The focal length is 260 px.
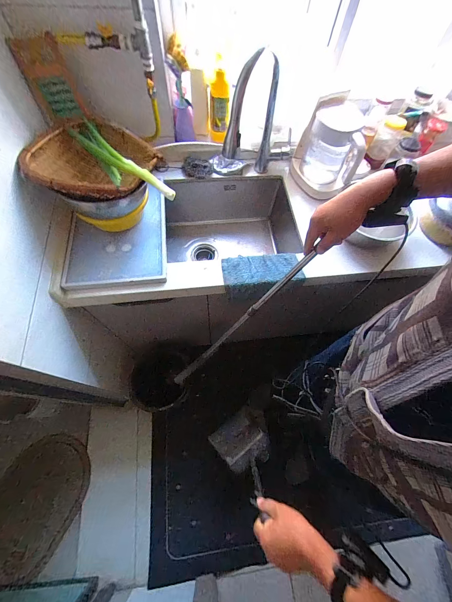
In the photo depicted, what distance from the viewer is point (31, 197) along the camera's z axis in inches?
24.21

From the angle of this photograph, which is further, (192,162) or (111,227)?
(192,162)

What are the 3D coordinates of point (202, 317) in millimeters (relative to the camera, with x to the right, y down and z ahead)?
(-110, 75, 1233)

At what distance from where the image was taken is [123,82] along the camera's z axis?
26.70 inches

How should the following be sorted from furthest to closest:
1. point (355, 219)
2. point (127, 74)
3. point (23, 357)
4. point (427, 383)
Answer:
point (127, 74) → point (23, 357) → point (355, 219) → point (427, 383)

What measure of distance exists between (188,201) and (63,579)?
4.962 feet

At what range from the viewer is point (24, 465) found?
112.2 centimetres

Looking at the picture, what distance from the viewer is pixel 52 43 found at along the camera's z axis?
0.608m

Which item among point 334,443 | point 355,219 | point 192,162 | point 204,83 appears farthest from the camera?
point 192,162

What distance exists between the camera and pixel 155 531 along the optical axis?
3.495ft

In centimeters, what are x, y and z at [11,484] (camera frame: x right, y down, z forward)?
(-88.6, 75.8, 109.1)

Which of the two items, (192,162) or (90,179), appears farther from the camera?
(192,162)

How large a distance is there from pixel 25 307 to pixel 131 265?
0.836 ft

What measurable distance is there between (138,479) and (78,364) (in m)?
0.802

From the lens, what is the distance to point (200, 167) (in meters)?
0.883

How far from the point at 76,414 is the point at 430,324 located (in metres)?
1.468

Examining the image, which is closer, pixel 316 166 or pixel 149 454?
pixel 316 166

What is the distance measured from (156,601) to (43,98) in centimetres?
162.6

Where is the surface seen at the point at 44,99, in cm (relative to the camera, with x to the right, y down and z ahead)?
(-47.2, -52.8, 67.7)

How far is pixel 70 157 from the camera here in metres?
0.675

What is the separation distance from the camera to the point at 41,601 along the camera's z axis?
90.7 centimetres

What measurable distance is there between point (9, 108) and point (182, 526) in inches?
58.81

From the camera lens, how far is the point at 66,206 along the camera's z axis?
2.208 ft
